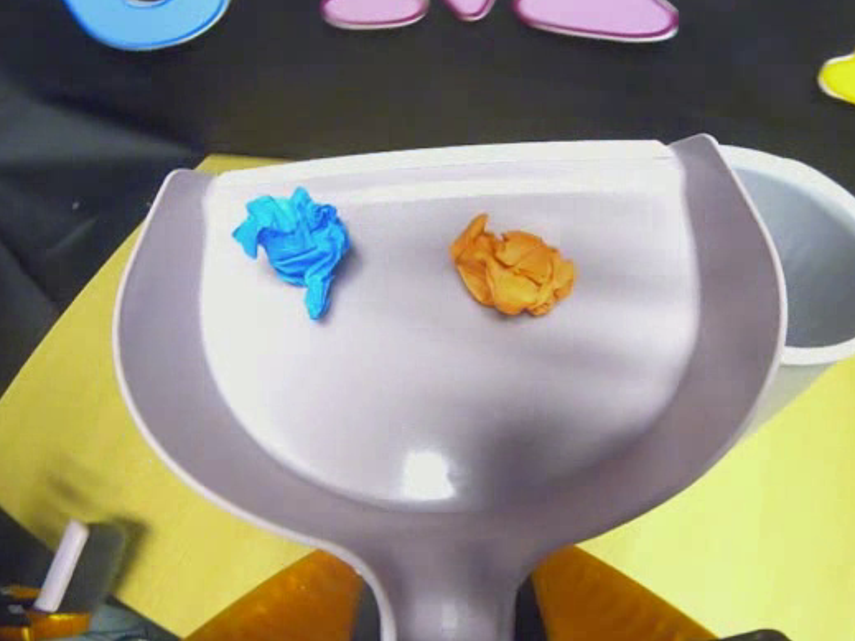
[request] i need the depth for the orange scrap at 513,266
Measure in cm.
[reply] 16.6
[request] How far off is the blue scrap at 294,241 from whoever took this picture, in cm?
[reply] 17.6
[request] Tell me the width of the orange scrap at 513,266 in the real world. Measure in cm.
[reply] 4.2
